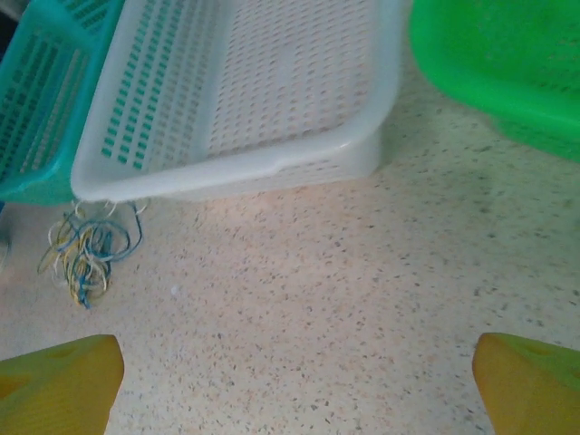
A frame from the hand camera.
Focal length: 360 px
The spot at pixel (62, 241) appears at a camera distance of 460 millimetres.
In this image, the depth of the spot at pixel (551, 347) is roughly 80 millimetres.
Checking the spot at pixel (237, 59) against the spot at pixel (479, 228), the one with less depth is the spot at pixel (479, 228).
Between the spot at pixel (449, 223) and the spot at pixel (551, 349), the more distant from the lens is the spot at pixel (449, 223).
The spot at pixel (251, 35) appears at a camera distance of 394 millimetres.
